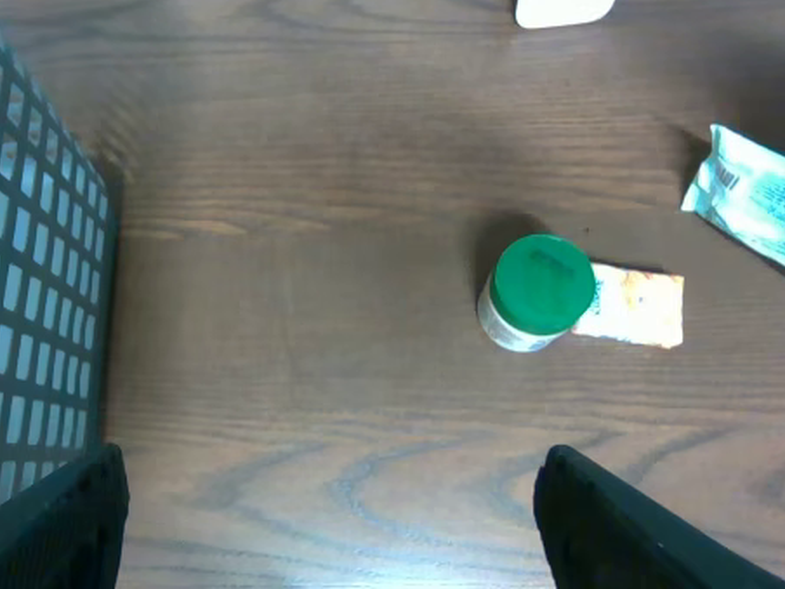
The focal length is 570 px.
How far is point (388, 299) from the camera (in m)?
0.466
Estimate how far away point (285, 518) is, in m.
0.422
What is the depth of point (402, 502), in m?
0.418
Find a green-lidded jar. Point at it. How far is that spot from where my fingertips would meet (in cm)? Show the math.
Where the fingertips would meet: pixel (321, 476), depth ~ 9.5 cm
Green-lidded jar: pixel (540, 285), depth ~ 36.8 cm
Forward = object depth - fingertip depth = 36.8 - 9.5 = 27.3 cm
Right of the fingertips ~ 14.0 cm
Down from the fingertips ~ -2.8 cm
Distance = sqrt(forward**2 + right**2 + down**2) = sqrt(27.3**2 + 14.0**2 + (-2.8)**2) = 30.8 cm
